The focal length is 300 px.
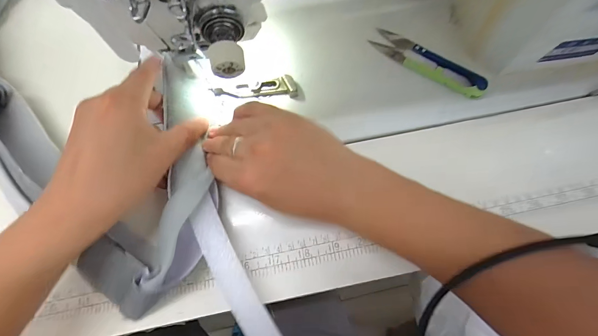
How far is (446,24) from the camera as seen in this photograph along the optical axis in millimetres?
322

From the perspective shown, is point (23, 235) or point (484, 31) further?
point (484, 31)

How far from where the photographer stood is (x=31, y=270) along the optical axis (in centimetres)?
17.4

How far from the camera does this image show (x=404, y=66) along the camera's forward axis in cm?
30.4

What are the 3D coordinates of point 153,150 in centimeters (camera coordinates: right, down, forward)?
(-10.4, -1.2, 21.6)

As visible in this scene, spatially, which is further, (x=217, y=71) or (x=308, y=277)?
(x=308, y=277)

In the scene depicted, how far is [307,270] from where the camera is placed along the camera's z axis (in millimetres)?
252

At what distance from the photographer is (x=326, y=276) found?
24.9cm

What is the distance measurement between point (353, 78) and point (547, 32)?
163 mm

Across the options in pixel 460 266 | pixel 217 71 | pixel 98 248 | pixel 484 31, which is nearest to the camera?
pixel 217 71

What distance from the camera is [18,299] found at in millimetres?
175

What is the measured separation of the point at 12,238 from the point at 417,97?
1.079ft

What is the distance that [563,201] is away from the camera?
0.893ft

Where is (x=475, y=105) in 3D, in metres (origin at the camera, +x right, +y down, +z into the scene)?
(0.170, -0.060, 0.291)

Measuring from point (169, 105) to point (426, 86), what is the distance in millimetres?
244

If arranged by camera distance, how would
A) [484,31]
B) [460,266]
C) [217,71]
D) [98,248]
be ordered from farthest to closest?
[484,31], [98,248], [460,266], [217,71]

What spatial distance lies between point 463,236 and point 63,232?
0.829 ft

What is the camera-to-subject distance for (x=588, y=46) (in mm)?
277

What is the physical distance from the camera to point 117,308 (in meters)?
0.240

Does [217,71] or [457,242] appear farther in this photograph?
[457,242]

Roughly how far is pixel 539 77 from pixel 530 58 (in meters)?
0.035

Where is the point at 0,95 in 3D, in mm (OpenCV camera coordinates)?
(-259, -63, 262)

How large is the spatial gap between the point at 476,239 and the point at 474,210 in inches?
0.83
